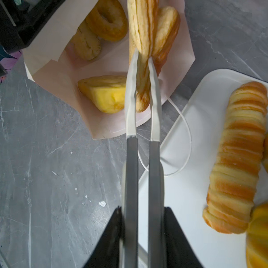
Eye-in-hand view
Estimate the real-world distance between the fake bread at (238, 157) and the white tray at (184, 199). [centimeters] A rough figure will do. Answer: It's about 9 centimeters.
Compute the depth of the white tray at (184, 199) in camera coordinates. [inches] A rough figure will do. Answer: The white tray at (184, 199) sits about 9 inches away.
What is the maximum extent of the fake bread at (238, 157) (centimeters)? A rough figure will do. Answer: Maybe 20 centimeters.
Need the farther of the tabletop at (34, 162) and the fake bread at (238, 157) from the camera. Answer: It would be the tabletop.
